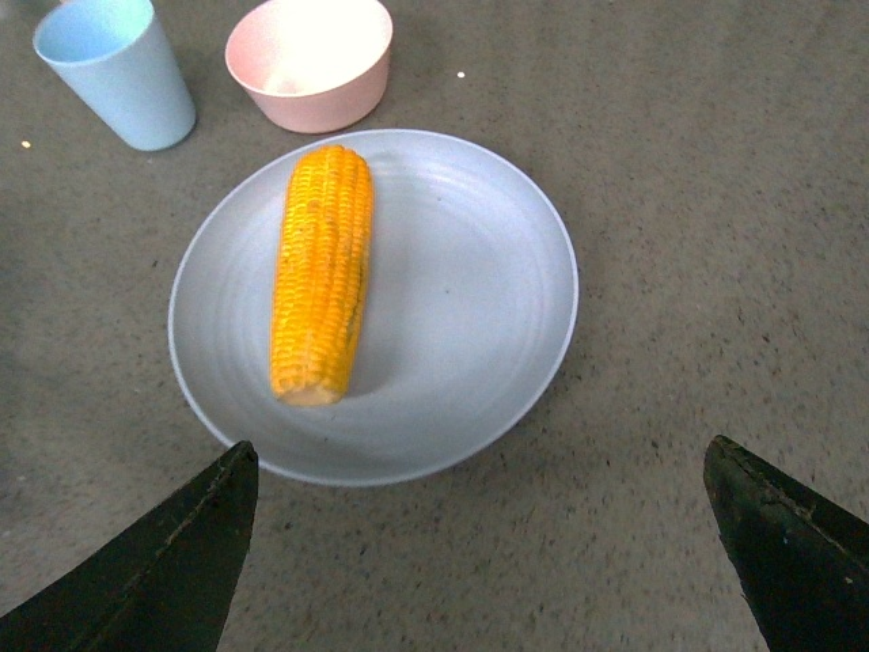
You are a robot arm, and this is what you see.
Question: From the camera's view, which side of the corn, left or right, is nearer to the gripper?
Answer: Right

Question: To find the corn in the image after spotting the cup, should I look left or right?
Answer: Right

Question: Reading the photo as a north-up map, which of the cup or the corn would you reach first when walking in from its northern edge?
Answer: The cup

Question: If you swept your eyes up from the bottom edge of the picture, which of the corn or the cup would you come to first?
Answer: The corn

